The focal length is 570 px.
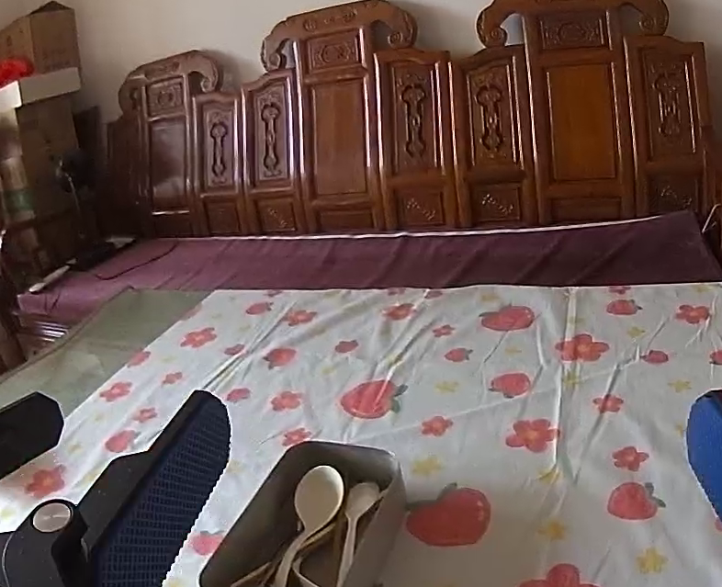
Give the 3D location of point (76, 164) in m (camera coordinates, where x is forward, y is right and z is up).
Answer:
(1.838, -1.050, 0.432)

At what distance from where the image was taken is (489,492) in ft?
1.686

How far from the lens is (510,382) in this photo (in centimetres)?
67.2

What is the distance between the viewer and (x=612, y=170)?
4.388 ft

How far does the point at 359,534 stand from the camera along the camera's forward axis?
1.640 feet

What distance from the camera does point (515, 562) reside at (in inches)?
16.94

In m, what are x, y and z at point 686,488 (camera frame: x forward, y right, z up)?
(0.442, 0.293, -0.191)

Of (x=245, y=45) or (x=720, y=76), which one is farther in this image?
(x=245, y=45)

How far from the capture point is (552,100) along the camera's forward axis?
1363mm

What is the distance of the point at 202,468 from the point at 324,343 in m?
0.744

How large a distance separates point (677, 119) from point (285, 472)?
1276mm

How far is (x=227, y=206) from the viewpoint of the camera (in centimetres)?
186.4

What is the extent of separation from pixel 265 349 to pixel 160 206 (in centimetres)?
135.0

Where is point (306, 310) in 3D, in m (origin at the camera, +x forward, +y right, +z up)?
(0.970, -0.094, -0.030)

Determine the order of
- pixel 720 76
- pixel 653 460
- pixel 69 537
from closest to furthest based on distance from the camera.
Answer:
1. pixel 69 537
2. pixel 653 460
3. pixel 720 76

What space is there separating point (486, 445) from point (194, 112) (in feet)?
5.454

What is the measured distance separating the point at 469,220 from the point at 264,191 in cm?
67.9

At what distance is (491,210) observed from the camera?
1.497 metres

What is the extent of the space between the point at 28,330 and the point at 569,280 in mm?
1722

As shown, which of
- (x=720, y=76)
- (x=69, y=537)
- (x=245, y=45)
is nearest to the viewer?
(x=69, y=537)

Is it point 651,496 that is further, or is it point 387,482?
point 387,482

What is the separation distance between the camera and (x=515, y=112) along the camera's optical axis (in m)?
1.414

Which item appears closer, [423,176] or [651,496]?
[651,496]
